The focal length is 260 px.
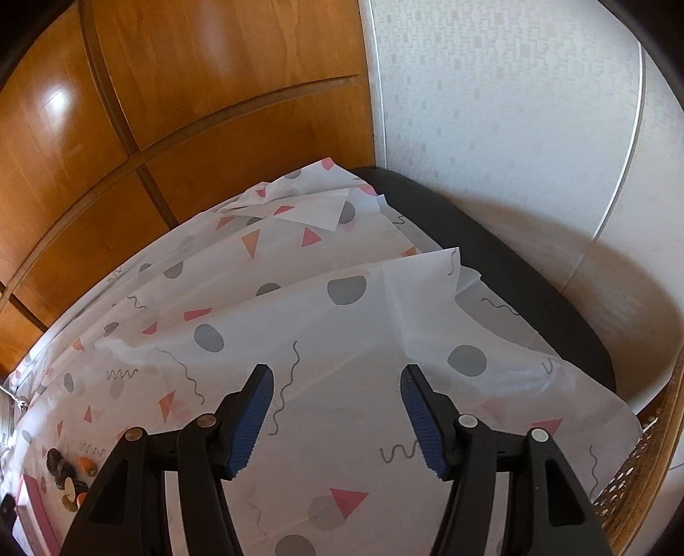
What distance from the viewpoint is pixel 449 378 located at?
188mm

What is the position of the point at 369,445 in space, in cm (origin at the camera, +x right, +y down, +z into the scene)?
(2.4, 10.9, 17.2)

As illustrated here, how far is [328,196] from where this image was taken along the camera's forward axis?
12.06 inches

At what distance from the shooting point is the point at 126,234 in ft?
0.986

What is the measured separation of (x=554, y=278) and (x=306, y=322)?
0.302m

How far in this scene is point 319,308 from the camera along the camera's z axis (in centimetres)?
20.2

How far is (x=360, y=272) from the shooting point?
197 mm

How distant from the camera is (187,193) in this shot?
32.6cm

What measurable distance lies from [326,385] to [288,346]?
0.148ft

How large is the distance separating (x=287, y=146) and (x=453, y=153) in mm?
251

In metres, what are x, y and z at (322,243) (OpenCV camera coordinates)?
(-0.017, -0.062, 0.295)

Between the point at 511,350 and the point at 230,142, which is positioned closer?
the point at 511,350

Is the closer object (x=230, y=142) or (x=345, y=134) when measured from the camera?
(x=230, y=142)

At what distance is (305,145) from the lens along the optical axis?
373 mm

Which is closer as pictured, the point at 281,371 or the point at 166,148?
the point at 281,371

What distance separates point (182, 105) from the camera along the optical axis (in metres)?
0.233

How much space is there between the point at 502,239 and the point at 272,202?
12.39 inches

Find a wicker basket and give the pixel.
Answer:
(641,462)
